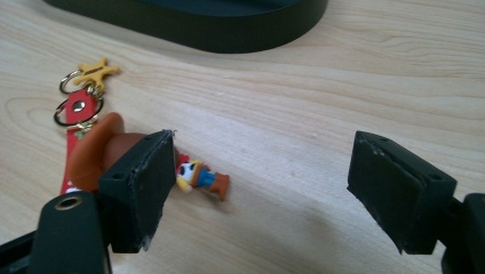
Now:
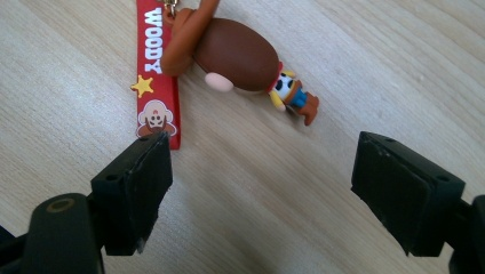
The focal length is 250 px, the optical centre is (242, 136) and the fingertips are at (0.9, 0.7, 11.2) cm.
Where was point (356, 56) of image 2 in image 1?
[254, 135]
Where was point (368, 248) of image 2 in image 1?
out of view
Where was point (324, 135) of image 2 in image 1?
[247, 208]
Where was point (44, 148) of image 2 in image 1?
out of view
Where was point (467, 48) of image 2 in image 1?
[339, 105]
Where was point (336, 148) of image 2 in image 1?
[264, 217]
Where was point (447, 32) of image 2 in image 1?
[318, 100]
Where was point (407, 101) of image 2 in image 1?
[312, 155]
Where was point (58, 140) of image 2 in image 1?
out of view
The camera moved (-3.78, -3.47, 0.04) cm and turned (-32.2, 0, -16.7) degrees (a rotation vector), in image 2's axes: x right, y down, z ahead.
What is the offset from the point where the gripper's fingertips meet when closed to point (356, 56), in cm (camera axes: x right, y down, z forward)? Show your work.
Same point in image 1: (254, 135)
Lens distortion: small
Corrected for the turn = (254, 135) rotated by (32.2, 0, 16.7) degrees = (279, -16)
Parallax in x = 279 − 356 = -77 px
Pixels from centre = 279 − 242 = 37 px
Depth = (focal length × move right − pixels from centre × move ahead) ÷ parallax = (250 × (-3.78) − 37 × 0.04) ÷ (-77) = (-945 − 1.48) ÷ (-77) = -946.48 ÷ (-77) = 12.3 cm
Right of the camera = (x − centre x) × depth ÷ focal length = (356 − 242) × 12.3 ÷ 250 = 5.6 cm
Down from the camera = (y − centre y) × depth ÷ focal length = (56 − 136) × 12.3 ÷ 250 = -3.9 cm
Offset = (right, down, depth) − fingertips = (5.6, -3.9, 12.3) − (0.9, 0.7, 11.2) = (4.7, -4.6, 1.1) cm
Would the fingertips close on that exact spot? no
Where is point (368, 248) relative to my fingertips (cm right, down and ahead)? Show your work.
Same point in image 1: out of view, so can't triangulate
Depth by eye ≈ 12.6 cm
Right of the camera ≈ 6.5 cm
Down from the camera ≈ 5.7 cm
Offset = (right, down, depth) − fingertips = (6.5, 5.7, 12.6) − (0.9, 0.7, 11.2) = (5.6, 5.0, 1.4) cm
Would the fingertips close on that exact spot? no
